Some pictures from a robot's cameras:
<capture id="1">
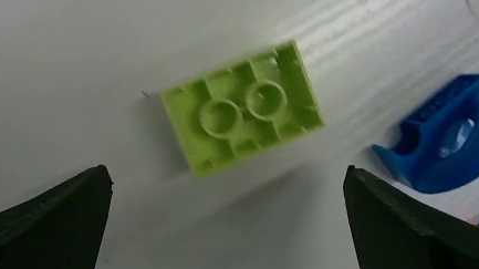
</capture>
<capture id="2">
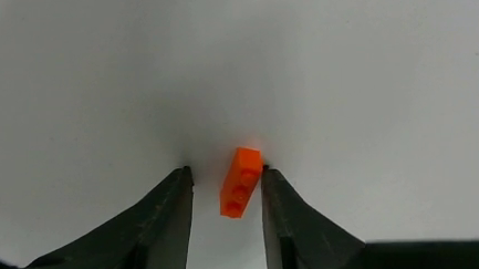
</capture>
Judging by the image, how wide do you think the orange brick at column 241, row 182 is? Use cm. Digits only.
1.1

